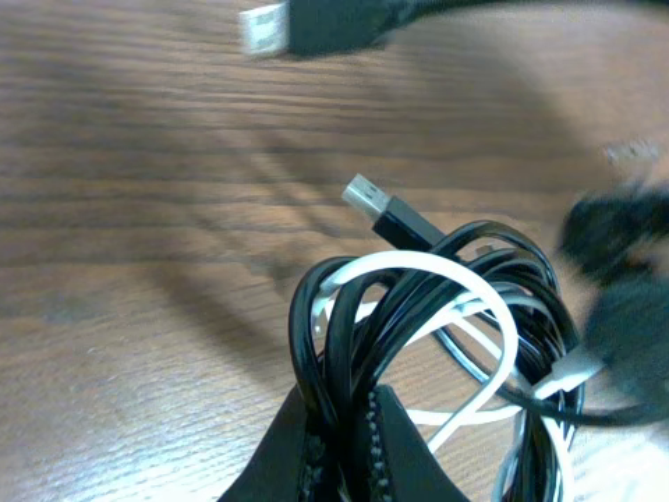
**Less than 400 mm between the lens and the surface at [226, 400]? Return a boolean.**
true

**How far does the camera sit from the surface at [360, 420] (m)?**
~0.082 m

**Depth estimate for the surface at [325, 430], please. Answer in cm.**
~8.0 cm

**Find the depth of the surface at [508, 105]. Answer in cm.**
~32.1 cm

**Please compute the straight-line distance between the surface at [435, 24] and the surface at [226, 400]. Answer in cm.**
~26.8 cm

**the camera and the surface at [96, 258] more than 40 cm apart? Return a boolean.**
false

